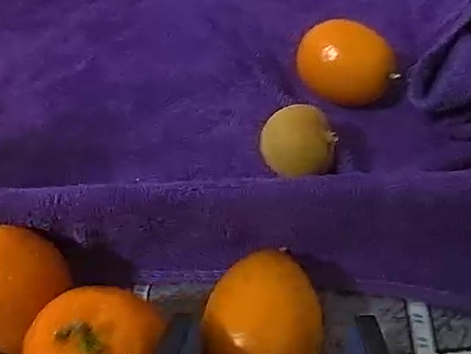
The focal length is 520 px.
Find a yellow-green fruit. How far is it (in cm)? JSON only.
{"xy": [297, 141], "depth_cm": 16.3}
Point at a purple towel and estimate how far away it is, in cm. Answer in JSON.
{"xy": [133, 66], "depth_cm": 23.2}
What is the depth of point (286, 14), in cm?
24.0
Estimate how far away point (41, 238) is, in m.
0.142
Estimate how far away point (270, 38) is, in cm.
22.9
